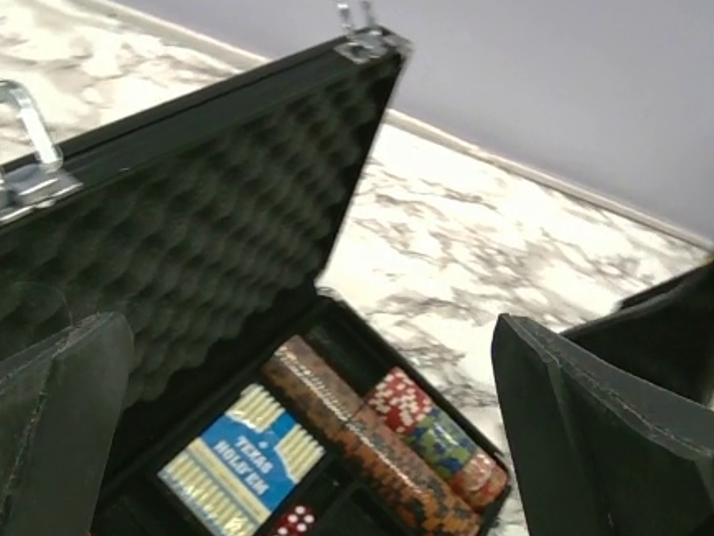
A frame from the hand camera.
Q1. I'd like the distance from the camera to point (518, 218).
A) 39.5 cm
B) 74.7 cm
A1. B) 74.7 cm

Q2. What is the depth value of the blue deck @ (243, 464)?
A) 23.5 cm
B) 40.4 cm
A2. B) 40.4 cm

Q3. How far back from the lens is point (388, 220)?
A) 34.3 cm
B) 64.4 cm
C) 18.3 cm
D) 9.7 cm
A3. B) 64.4 cm

